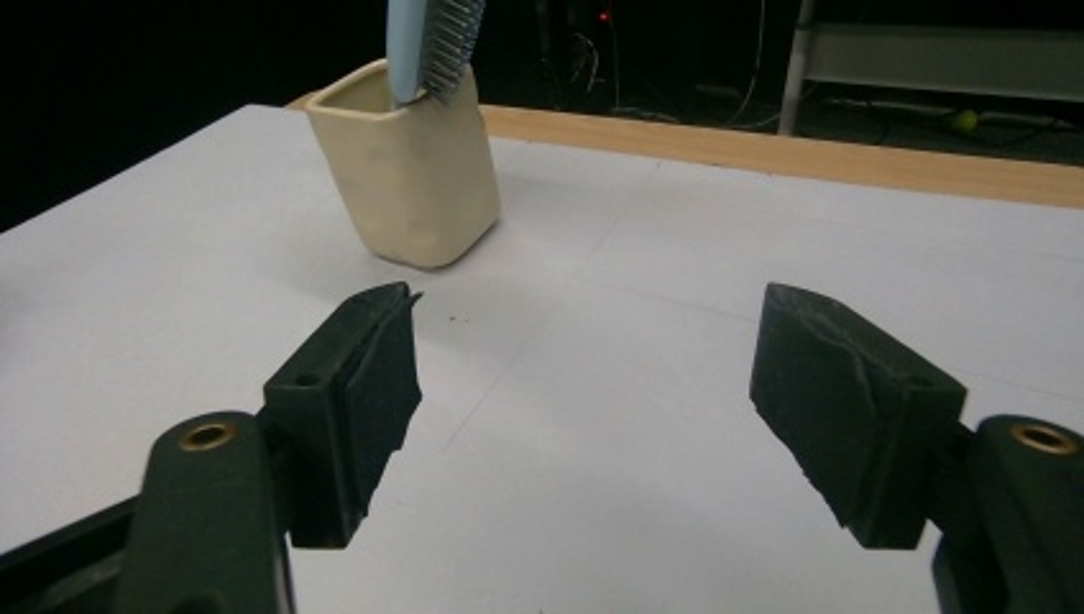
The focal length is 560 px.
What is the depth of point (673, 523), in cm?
21.9
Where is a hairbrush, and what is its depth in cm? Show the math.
Position in the image: (430, 39)
Endpoints: (387, 52), (471, 52)
Span in the image = 471 - 387 = 84 px
Real span ≈ 4.1 cm
Distance from the camera = focal length * real span / span in the image = 560 * 4.1 / 84 = 27.3 cm
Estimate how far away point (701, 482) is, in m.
0.230
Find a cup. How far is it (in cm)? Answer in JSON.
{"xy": [410, 175], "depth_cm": 30.8}
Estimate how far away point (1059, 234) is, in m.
0.307
